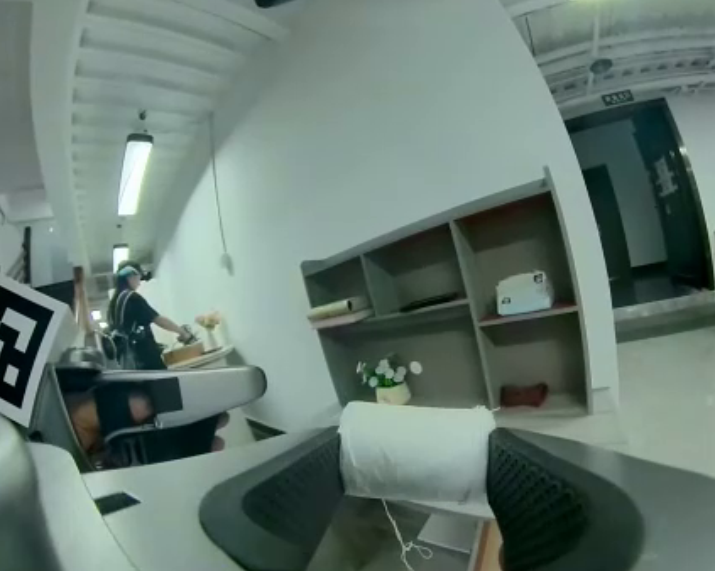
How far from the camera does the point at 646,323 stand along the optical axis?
1614 mm

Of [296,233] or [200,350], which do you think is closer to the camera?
[296,233]

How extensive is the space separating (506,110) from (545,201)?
0.300m

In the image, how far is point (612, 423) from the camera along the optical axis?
12.64 inches

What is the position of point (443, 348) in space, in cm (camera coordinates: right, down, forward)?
(26.9, 20.4, 76.4)

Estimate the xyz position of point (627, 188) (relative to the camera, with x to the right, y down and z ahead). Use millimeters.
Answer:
(3384, -1384, 2052)

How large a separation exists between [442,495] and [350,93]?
1.170 m

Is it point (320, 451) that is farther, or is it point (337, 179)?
point (337, 179)

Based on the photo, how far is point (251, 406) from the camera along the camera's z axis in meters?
1.793

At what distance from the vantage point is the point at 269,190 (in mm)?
1273

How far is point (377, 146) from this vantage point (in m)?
0.838

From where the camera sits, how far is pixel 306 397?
128.3 cm

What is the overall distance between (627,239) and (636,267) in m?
0.408

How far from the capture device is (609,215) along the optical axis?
216.7 cm

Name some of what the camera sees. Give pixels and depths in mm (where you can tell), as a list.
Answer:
- person (137,313)
- small white roll (416,453): 79 mm

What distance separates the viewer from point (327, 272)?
101.8cm

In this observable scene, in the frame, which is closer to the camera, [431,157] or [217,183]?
[431,157]

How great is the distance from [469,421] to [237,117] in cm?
199.1
